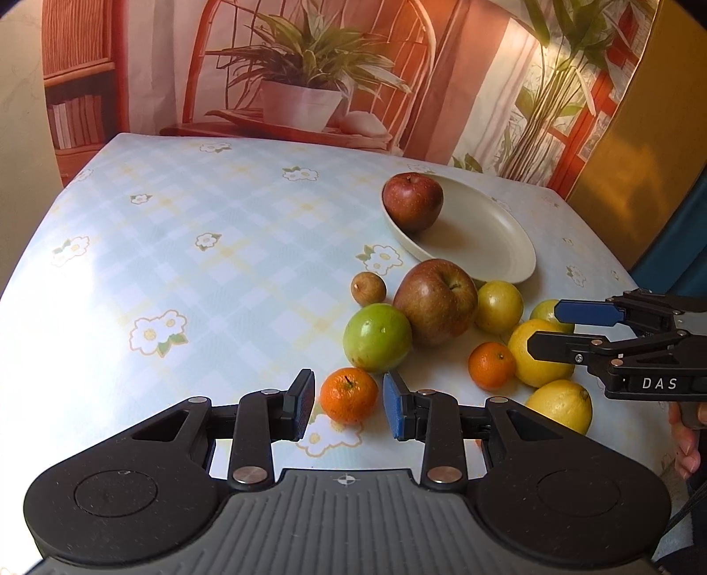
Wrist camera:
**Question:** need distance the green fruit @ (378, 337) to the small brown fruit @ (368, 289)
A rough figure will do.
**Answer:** 6 centimetres

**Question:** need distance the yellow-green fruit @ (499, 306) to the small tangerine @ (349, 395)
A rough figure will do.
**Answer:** 15 centimetres

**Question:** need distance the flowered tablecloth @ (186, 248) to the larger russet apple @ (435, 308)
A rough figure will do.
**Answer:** 21 centimetres

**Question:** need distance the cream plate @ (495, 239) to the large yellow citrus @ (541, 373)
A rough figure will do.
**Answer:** 21 centimetres

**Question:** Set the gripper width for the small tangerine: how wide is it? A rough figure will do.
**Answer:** 3 centimetres

